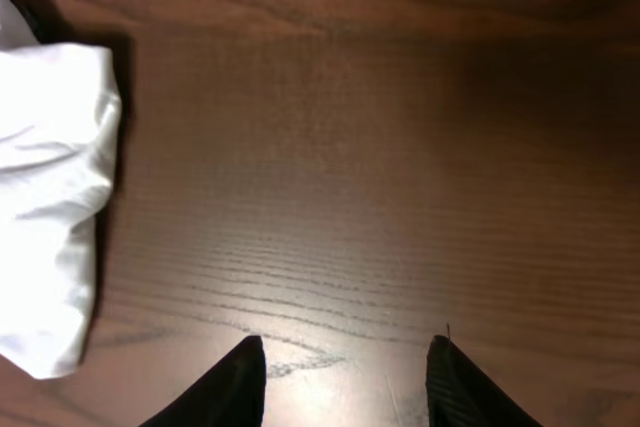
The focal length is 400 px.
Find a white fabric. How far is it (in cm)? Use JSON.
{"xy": [36, 91], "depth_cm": 21.7}
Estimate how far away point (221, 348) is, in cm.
24.2
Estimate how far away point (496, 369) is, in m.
0.227
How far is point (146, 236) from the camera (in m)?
0.238
